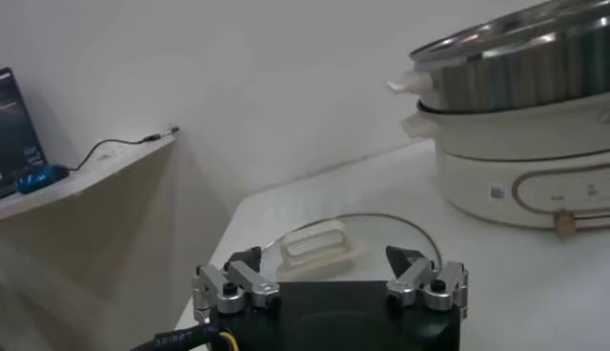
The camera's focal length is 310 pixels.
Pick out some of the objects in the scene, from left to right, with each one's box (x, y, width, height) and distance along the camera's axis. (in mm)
laptop: [0, 68, 48, 129], 737 mm
blue computer mouse: [15, 164, 56, 31], 531 mm
white electric cooker: [389, 0, 221, 236], 300 mm
stainless steel steamer pot: [389, 0, 221, 114], 266 mm

